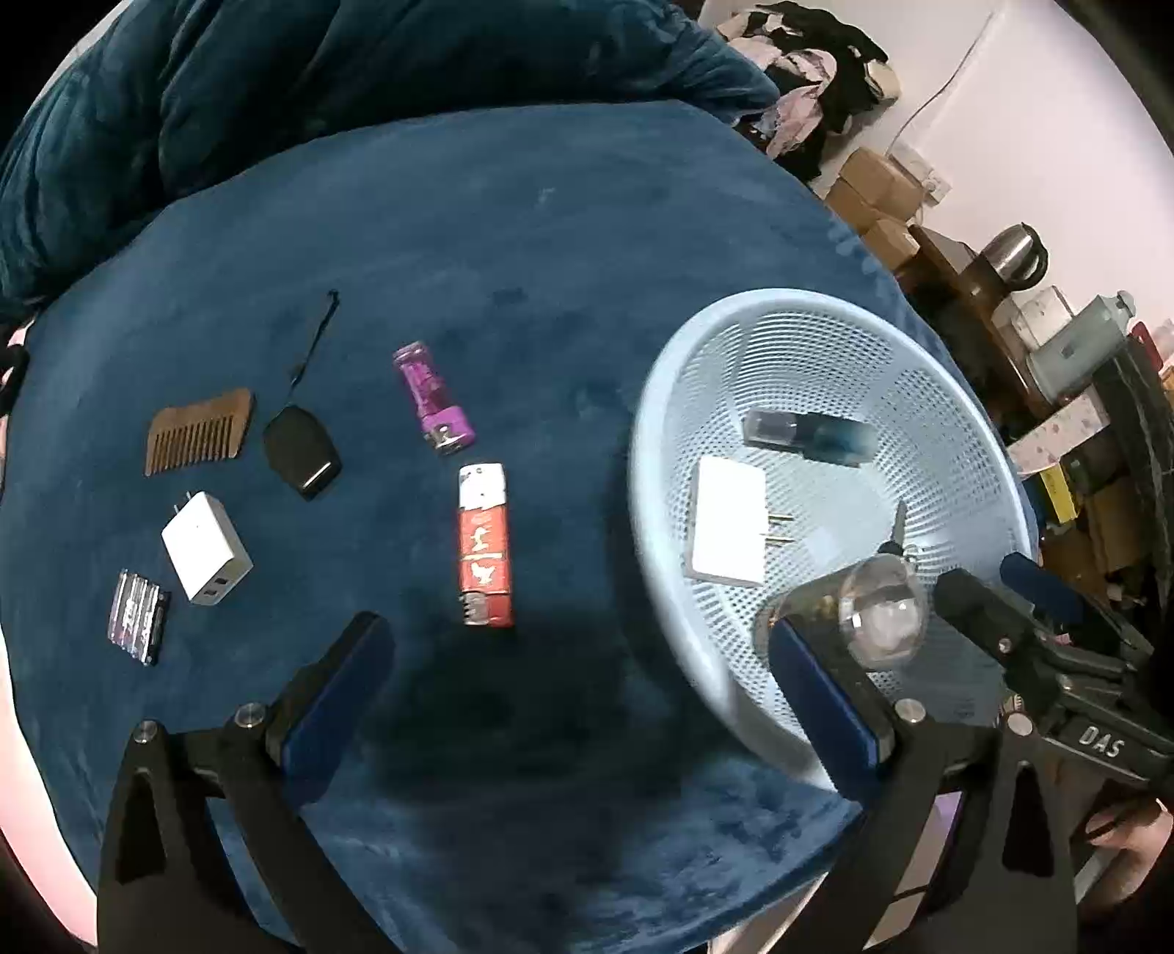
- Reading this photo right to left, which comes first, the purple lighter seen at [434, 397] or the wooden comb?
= the purple lighter
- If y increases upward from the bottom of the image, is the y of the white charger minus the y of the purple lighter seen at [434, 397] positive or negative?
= negative
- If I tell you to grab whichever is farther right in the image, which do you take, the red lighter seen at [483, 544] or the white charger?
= the red lighter
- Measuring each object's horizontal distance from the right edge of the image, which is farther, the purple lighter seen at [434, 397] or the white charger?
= the white charger
